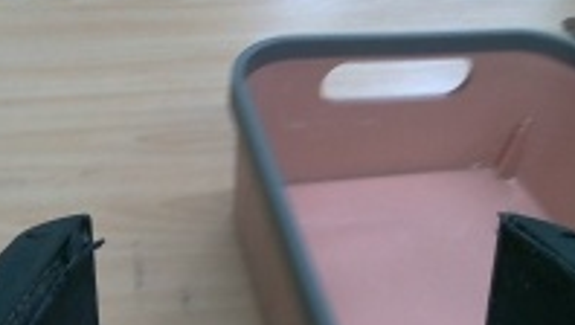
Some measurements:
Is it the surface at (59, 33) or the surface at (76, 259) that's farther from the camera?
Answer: surface at (59, 33)
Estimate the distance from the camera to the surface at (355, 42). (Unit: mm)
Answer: 316
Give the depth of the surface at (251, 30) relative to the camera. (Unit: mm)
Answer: 481
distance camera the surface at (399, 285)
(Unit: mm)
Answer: 311
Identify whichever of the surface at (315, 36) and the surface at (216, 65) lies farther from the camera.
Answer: surface at (216, 65)
